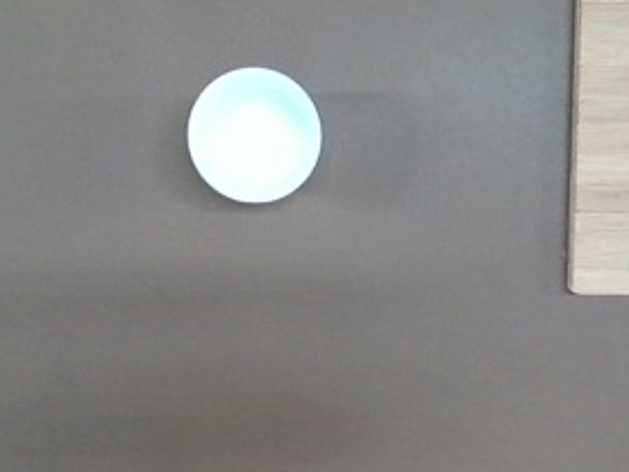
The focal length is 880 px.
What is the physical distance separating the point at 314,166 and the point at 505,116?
13.0cm

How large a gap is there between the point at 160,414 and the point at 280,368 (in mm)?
91

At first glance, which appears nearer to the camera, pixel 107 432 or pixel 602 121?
pixel 602 121

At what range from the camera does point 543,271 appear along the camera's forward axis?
0.584m

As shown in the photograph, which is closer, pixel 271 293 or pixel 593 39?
pixel 593 39

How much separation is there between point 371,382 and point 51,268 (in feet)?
0.759

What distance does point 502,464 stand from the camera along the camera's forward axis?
1.950 feet

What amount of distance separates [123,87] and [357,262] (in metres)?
0.192

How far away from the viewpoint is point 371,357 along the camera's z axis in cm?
59.7

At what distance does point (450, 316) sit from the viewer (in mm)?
591

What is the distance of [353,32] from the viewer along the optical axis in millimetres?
584

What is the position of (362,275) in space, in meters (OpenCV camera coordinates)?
(0.033, 0.028, 0.594)

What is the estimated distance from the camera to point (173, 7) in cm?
59.3

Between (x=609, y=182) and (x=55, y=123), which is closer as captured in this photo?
(x=609, y=182)

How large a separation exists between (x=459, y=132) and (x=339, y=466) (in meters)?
0.243

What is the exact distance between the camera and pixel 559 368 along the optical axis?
1.925ft

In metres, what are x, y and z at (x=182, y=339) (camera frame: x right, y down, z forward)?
(-0.089, 0.072, 0.607)

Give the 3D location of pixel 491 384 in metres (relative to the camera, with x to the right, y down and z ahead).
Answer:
(0.122, 0.102, 0.591)

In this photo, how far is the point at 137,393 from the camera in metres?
0.612

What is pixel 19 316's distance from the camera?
615 mm

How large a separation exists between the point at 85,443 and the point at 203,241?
0.546 ft
